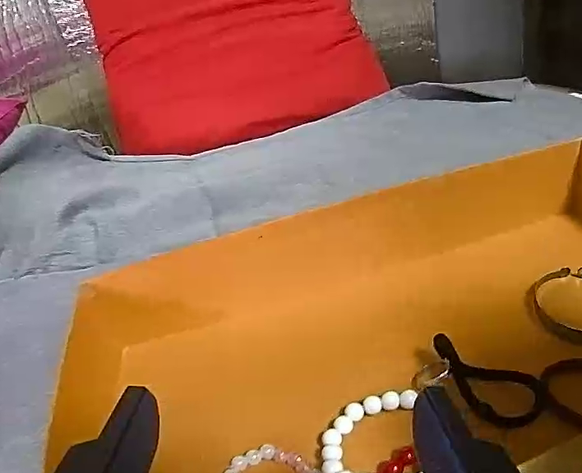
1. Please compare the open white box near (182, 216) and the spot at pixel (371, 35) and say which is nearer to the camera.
Can't see any open white box.
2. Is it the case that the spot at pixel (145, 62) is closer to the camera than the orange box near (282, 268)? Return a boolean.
False
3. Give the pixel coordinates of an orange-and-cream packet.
Not visible.
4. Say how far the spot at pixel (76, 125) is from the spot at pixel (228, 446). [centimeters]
78.4
